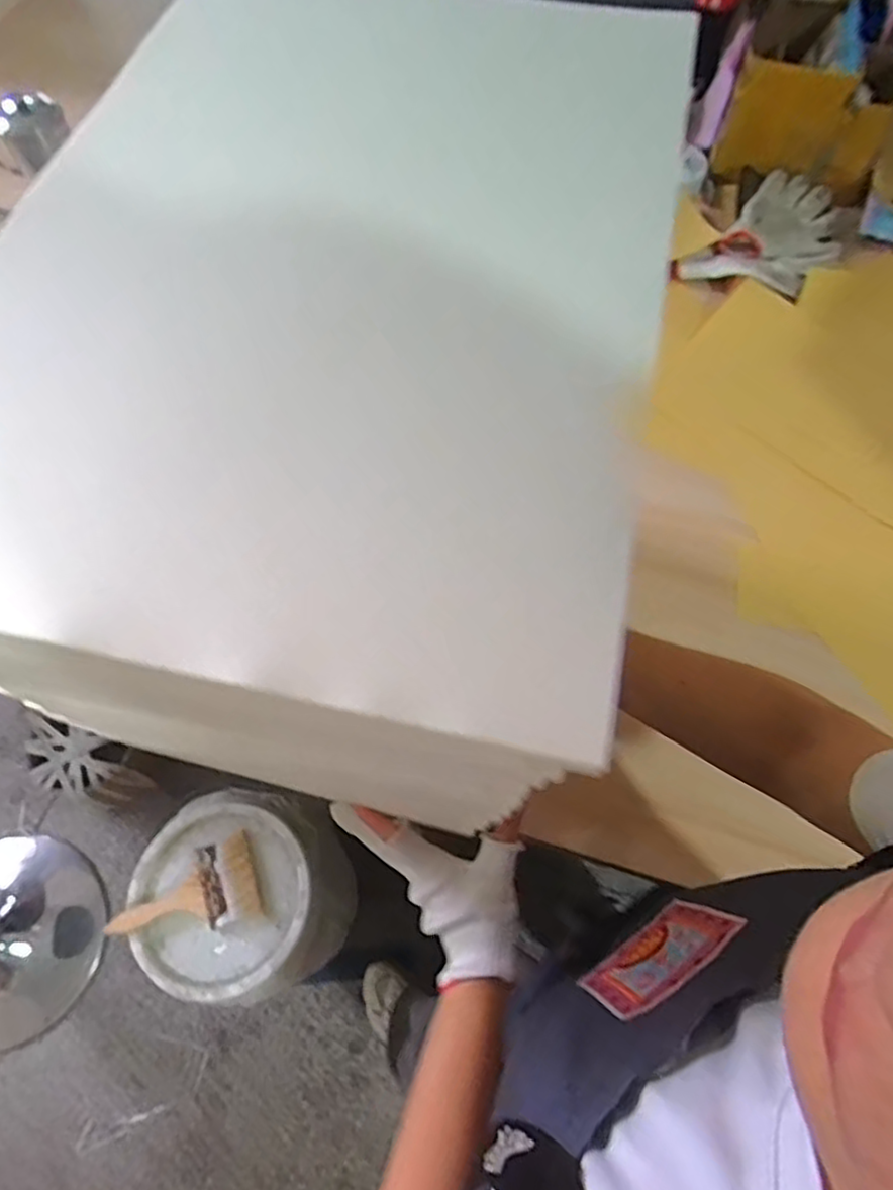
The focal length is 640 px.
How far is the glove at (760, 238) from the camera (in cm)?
86.3
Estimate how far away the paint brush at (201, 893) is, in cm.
86.4
